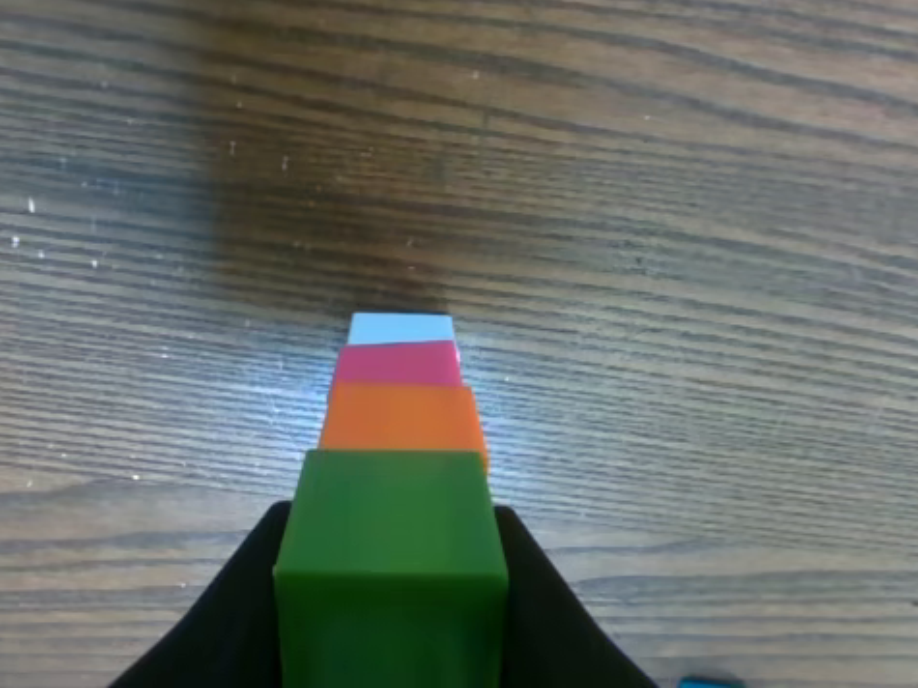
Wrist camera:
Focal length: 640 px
the orange cube at (383,416) depth along approach from the fingertips ... 18 mm.
fingertip centering move for the orange cube at (383,416) ... 1 mm left and 11 mm up.
finger-to-green cube at (393,563) gap ... 23 mm.
